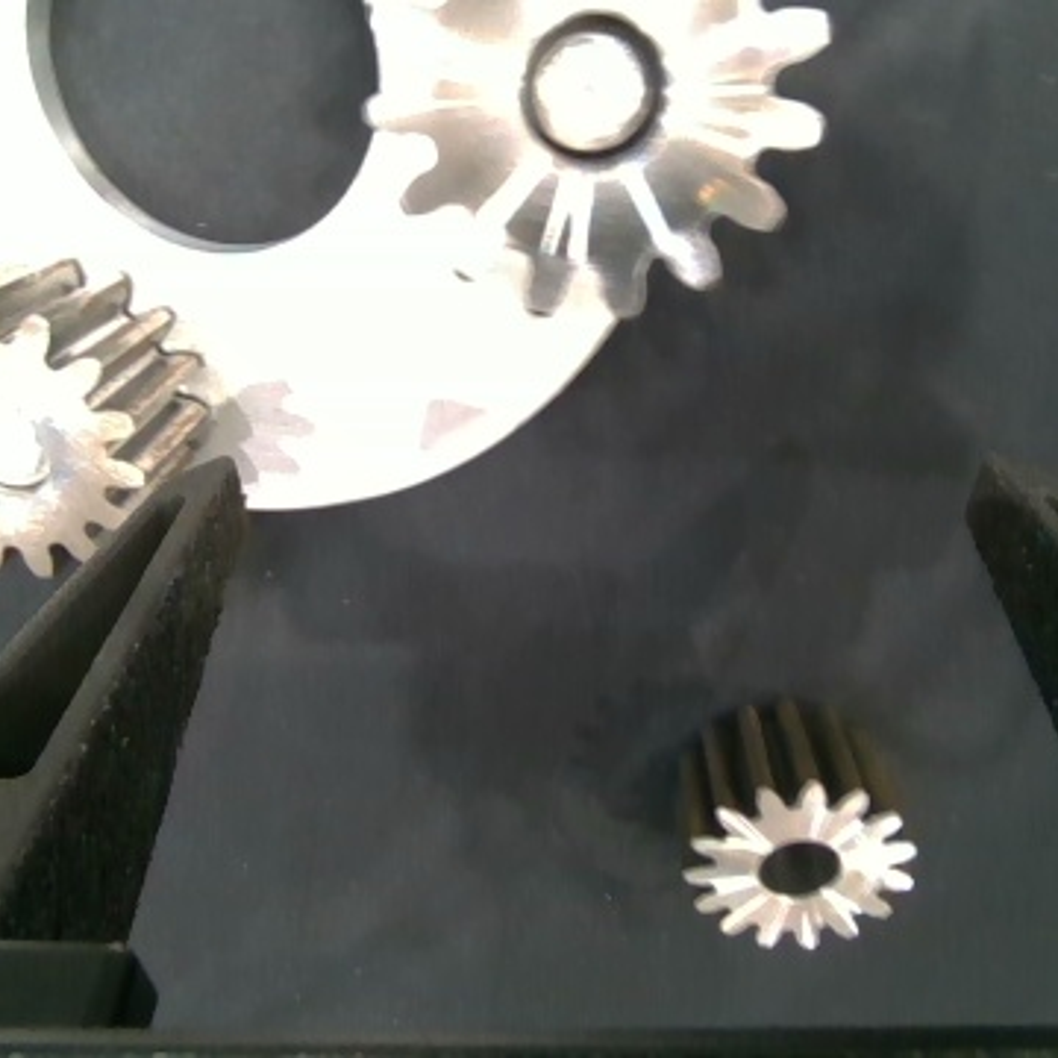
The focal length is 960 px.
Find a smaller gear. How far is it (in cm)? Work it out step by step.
Location: (803, 865)
Edges: (738, 715), (827, 926)
Size in the image = sqrt((827 - 738)^2 + (926 - 715)^2) = 229 px
Physical size ≈ 4.3 cm
Depth = focal length * physical size / size in the image = 960 * 4.3 / 229 = 18.0 cm
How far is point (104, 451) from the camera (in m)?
0.134
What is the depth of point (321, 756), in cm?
20.5
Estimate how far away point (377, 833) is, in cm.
21.4
